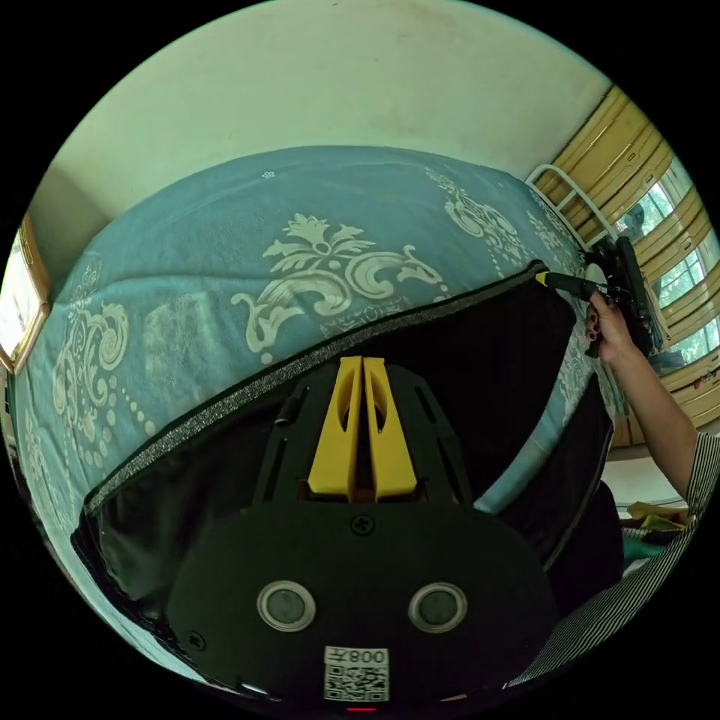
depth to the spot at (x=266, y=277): 17.7 cm
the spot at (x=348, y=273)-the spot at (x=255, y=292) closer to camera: the spot at (x=255, y=292)
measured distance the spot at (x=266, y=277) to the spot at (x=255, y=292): 2.0 cm
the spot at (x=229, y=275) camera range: 16.8 cm
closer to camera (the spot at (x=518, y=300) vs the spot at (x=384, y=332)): the spot at (x=384, y=332)
